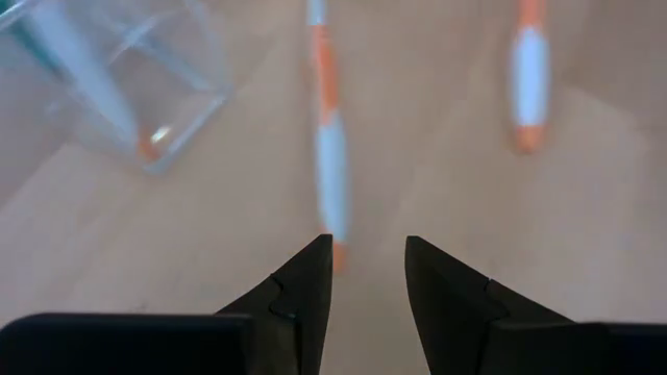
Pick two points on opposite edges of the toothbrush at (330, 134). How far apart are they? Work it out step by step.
Actual size: about 1.3 cm
Endpoints: (316, 136), (344, 134)
Apparent size = sqrt((344 - 316)^2 + (136 - 134)^2) = 28 px
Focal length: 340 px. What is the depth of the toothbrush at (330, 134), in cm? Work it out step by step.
Depth = focal length * actual size / apparent size = 340 * 1.3 / 28 = 15.8 cm
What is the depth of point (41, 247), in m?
0.133
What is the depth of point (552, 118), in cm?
16.8
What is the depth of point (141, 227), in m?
0.138
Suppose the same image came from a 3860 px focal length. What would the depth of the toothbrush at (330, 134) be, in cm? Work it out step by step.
Depth = focal length * actual size / apparent size = 3860 * 1.3 / 28 = 179.2 cm
